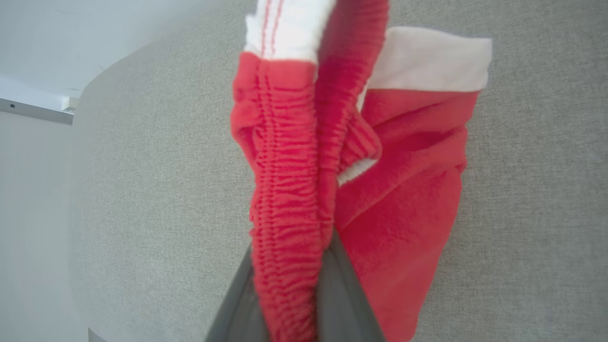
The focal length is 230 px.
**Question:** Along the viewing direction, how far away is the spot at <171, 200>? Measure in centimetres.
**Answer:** Close to 19.6cm.

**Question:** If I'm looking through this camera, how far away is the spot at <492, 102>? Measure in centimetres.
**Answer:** The depth is 13.1cm.

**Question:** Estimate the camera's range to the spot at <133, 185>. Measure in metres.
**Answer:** Around 0.213m.

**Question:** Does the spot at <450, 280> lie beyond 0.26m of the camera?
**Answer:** No

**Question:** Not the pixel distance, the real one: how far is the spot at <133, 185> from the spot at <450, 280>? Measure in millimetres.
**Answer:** It's about 265mm.

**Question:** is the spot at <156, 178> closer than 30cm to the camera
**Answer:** Yes

